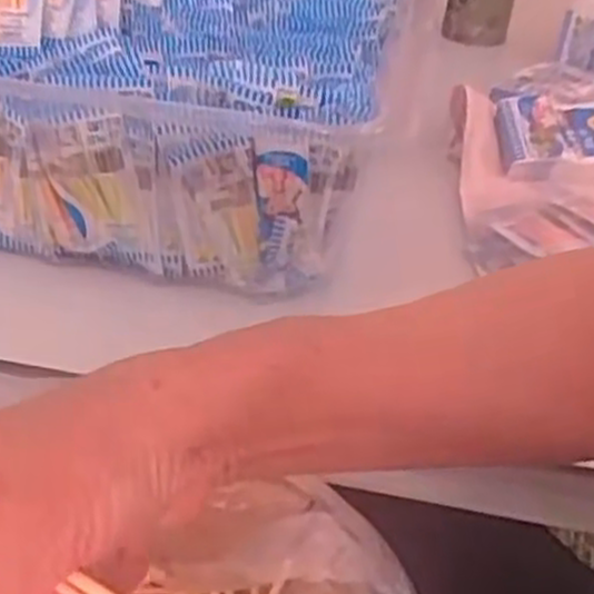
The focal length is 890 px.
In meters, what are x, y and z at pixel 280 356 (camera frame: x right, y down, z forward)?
(-0.005, 0.019, 0.280)

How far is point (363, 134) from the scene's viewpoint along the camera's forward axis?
46.2 cm

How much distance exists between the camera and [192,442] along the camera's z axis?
0.264 m

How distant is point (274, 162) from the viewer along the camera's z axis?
48.6 centimetres

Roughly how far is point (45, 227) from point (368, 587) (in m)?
0.304

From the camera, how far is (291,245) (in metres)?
0.517

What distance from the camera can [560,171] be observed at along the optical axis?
69.4 cm

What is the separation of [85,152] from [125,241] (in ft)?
0.214

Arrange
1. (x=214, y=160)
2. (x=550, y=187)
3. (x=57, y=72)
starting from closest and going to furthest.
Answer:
(x=214, y=160), (x=57, y=72), (x=550, y=187)

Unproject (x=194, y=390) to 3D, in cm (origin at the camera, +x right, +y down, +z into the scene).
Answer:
(-3.0, 2.8, 26.0)

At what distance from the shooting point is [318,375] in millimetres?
284

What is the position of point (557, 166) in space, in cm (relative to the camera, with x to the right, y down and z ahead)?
(19.5, -9.9, 69.7)

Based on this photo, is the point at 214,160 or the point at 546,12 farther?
the point at 546,12

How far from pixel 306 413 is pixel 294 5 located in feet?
1.487

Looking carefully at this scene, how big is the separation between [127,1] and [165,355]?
458mm

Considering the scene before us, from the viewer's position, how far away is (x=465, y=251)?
0.622 m

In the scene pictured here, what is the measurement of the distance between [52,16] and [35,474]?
0.424 meters

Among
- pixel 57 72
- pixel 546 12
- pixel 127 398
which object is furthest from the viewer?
pixel 546 12

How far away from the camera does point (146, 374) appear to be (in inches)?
10.42

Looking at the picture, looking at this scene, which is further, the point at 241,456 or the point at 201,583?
the point at 201,583

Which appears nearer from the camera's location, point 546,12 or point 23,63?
point 23,63

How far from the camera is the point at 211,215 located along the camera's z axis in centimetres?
51.8

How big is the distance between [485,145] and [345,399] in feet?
1.533
